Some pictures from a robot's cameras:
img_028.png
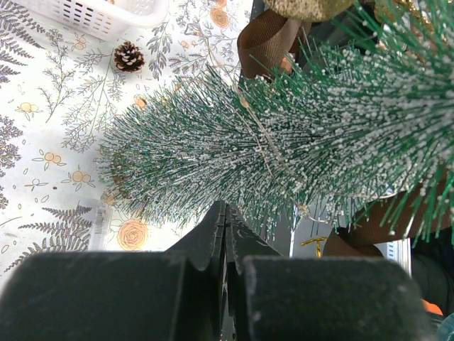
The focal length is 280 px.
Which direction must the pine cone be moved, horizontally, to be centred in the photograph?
right
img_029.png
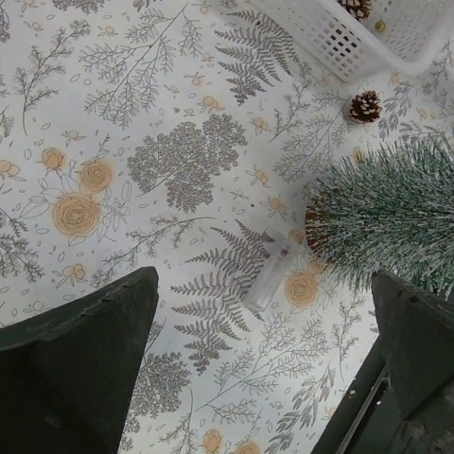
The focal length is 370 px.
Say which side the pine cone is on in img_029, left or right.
right
